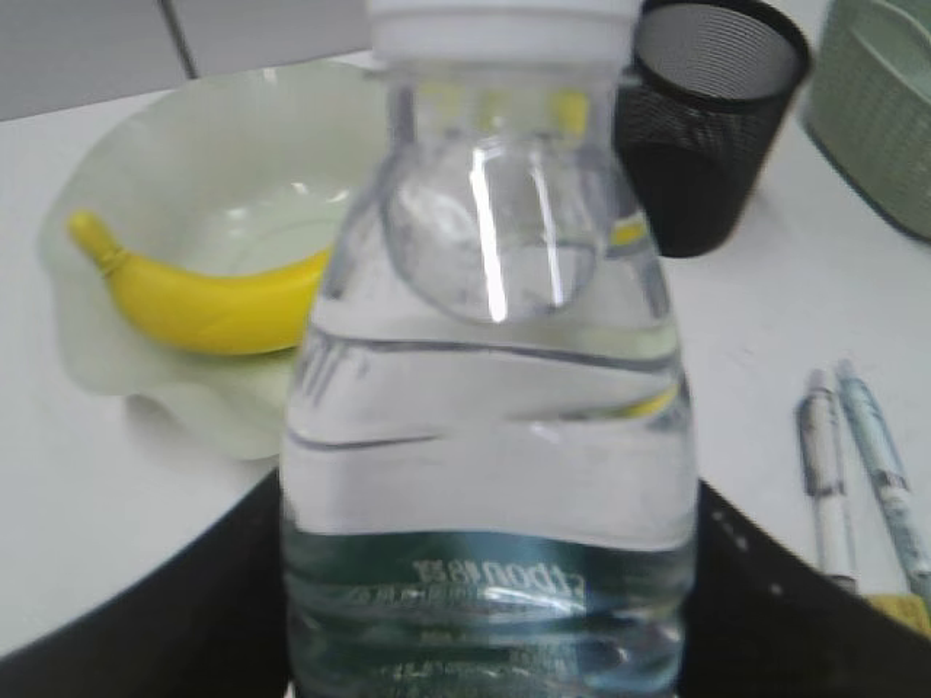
If I tell you to grab whichever is farther left in the image, which do you take, the bottle located at column 489, row 483 or the banana located at column 230, row 316?
the banana
If a flash went off at the camera, which object would its light reach last, the banana located at column 230, row 316 or the bottle located at column 489, row 483?
the banana
Suppose an object were set at the exact midpoint of the bottle located at column 489, row 483 and the banana located at column 230, row 316. Would it show up right of the bottle located at column 489, row 483 in the image?
no
If the camera focused exactly on the bottle located at column 489, row 483, would the banana located at column 230, row 316 be blurred because it lies in front of the focus or behind the focus?
behind the focus
Taking the top-left corner as the origin, which would have the maximum y pixel coordinate, the bottle located at column 489, row 483 or the banana located at column 230, row 316?
the bottle
